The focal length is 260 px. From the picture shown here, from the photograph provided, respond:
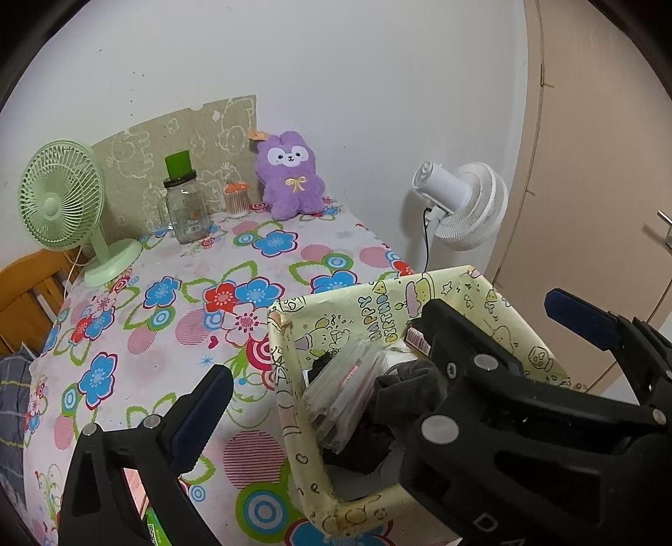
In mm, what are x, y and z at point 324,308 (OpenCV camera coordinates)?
(-11, 12, 202)

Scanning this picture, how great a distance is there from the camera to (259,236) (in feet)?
1.563

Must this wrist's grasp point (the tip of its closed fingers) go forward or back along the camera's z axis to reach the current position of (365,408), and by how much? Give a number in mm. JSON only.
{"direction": "forward", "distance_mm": 39}

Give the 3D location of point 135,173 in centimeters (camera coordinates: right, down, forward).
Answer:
(-49.2, -29.2, 42.6)

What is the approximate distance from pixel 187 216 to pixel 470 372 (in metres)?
0.531

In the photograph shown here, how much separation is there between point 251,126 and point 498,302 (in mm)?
615

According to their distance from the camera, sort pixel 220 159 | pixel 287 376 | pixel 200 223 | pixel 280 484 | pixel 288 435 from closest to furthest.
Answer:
pixel 288 435 < pixel 287 376 < pixel 280 484 < pixel 200 223 < pixel 220 159

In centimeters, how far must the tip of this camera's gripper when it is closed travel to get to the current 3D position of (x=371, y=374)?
6.5

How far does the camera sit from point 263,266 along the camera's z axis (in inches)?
15.85

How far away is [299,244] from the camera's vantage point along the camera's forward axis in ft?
1.484

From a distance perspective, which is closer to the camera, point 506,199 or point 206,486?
point 206,486

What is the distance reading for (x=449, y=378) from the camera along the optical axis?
0.073m

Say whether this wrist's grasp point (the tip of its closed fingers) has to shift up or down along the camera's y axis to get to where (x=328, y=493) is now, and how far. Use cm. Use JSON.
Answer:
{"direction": "down", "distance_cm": 6.5}

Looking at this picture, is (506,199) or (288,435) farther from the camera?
(506,199)

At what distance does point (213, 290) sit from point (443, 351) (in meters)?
0.358

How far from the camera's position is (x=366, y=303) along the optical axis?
211 millimetres

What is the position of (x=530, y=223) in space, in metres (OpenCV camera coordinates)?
(0.853, -0.316, 0.888)

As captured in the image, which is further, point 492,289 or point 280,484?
point 492,289

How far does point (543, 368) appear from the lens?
0.492 ft

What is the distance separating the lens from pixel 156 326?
299 mm

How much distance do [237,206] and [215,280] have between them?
242mm

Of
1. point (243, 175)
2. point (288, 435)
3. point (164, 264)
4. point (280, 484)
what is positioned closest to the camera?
point (288, 435)

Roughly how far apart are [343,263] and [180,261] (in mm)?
309

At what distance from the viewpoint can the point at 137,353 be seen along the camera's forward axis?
0.859 ft

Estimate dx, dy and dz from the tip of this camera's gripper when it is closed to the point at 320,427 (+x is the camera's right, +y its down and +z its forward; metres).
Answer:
(-0.011, 0.050, 0.017)

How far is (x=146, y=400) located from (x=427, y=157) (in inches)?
36.67

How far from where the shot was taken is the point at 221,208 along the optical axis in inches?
23.40
